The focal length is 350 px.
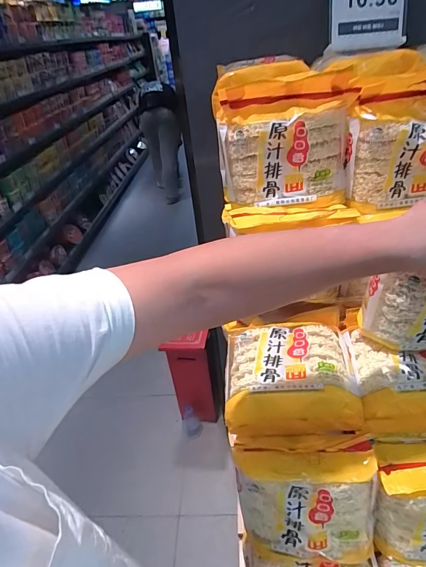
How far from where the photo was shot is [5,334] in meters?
0.248

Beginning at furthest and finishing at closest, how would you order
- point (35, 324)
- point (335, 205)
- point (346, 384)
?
point (335, 205) → point (346, 384) → point (35, 324)

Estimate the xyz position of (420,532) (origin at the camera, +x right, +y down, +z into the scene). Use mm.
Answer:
(293, 353, 482)

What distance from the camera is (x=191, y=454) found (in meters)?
1.638

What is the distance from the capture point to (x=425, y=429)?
50.3cm

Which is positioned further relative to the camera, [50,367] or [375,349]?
[375,349]

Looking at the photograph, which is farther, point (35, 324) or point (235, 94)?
point (235, 94)

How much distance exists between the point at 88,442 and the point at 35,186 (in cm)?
169.2

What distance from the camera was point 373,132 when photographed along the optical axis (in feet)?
1.732

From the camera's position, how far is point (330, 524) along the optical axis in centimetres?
49.4

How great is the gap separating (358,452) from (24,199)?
2.455m

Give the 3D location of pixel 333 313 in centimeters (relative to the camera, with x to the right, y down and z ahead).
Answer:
(21.5, 5.4, 62.4)

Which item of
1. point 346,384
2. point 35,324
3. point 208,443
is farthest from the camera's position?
point 208,443

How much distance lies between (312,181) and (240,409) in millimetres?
380

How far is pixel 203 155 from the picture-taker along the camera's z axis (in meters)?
0.882

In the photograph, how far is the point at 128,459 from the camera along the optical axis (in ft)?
5.657

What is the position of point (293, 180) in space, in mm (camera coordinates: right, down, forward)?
(134, -171, 586)

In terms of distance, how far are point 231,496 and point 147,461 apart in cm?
46.5

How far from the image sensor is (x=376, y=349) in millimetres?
544

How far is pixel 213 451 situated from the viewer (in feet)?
5.279

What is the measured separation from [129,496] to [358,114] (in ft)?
5.578

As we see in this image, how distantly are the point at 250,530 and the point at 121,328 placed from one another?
46.2cm

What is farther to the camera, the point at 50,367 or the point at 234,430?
the point at 234,430
